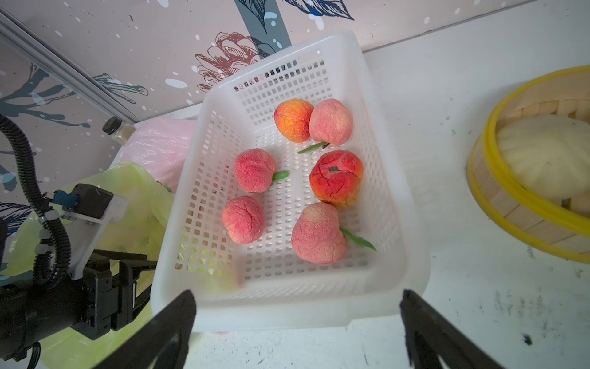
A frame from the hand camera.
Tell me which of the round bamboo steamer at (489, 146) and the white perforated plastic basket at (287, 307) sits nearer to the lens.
The white perforated plastic basket
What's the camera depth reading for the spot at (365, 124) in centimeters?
24.3 centimetres
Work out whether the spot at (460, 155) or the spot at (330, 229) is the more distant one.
The spot at (460, 155)
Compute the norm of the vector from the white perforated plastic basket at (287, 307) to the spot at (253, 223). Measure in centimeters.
13.0 centimetres
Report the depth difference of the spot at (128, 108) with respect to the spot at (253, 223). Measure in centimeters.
43.2 centimetres
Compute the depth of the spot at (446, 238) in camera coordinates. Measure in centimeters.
23.2 centimetres
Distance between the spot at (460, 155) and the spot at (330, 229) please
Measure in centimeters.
19.8 centimetres
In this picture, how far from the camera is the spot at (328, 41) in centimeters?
31.9 centimetres
